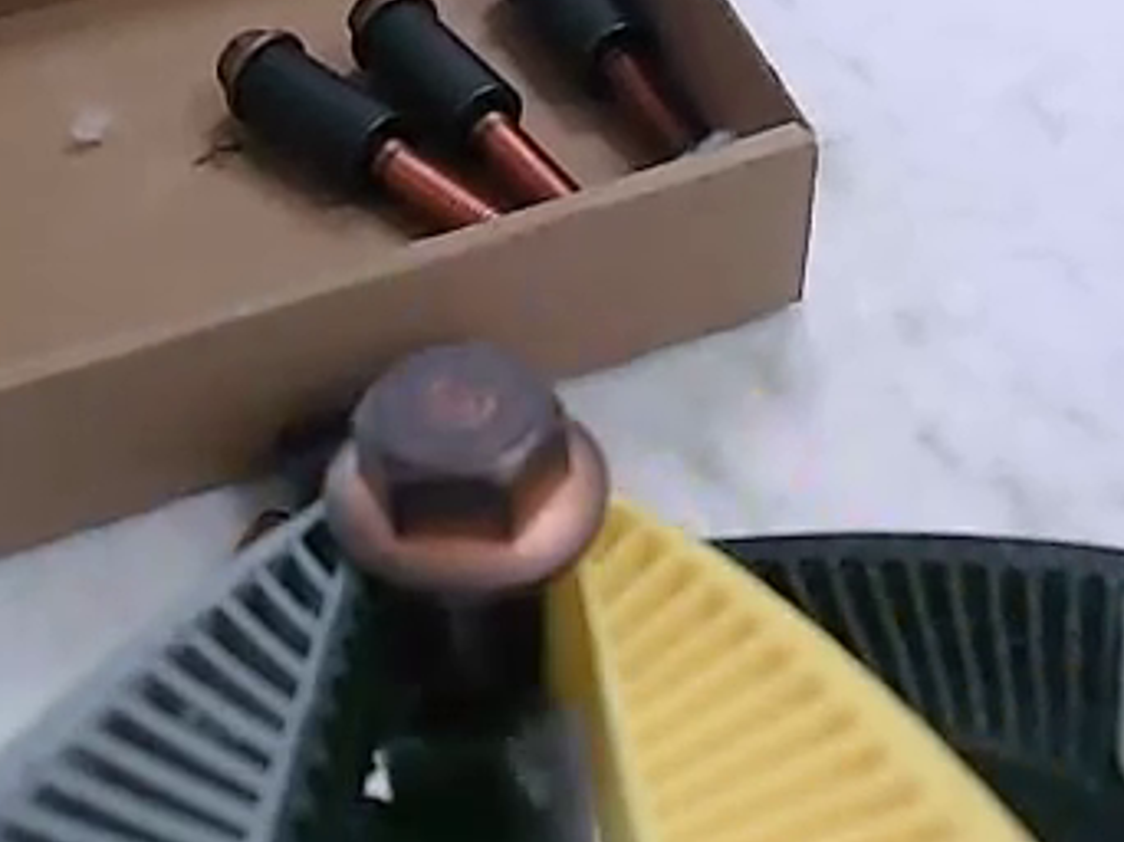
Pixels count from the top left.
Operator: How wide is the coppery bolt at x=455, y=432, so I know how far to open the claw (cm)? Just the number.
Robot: 1.6
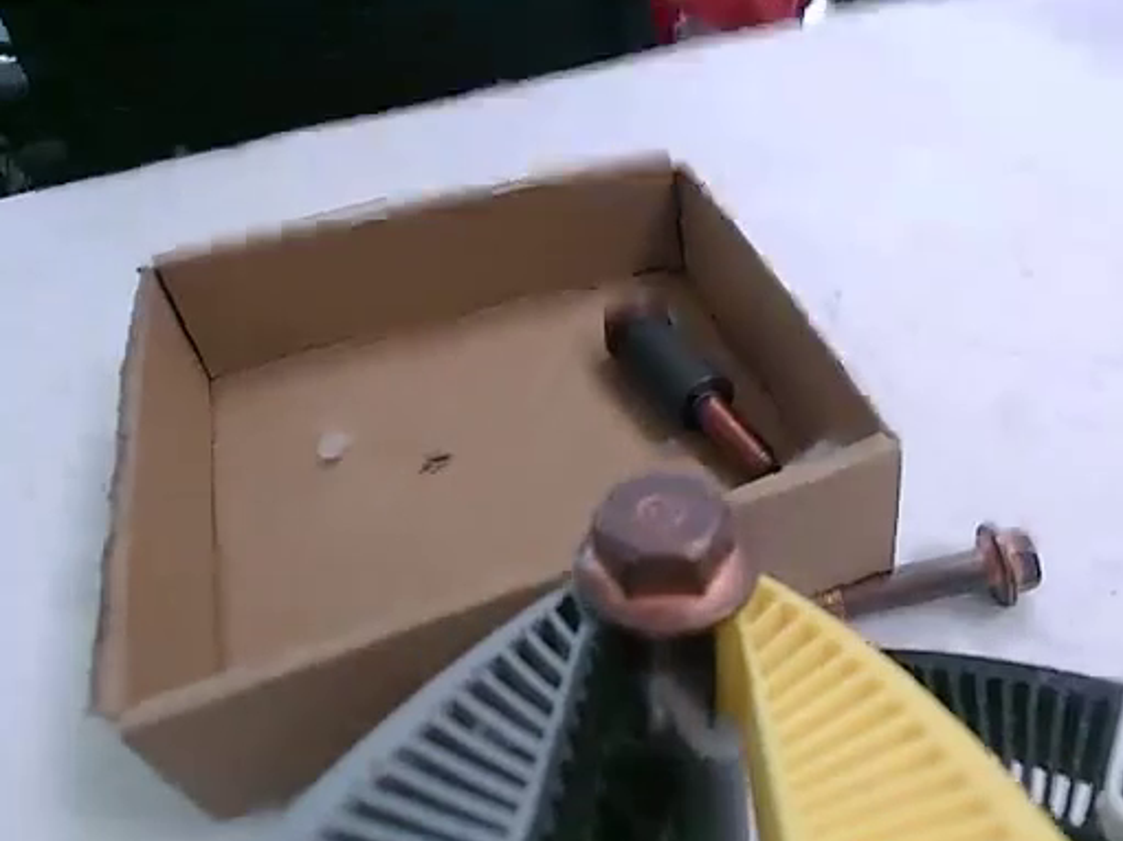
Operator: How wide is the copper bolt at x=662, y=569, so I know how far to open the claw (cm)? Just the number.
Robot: 1.9
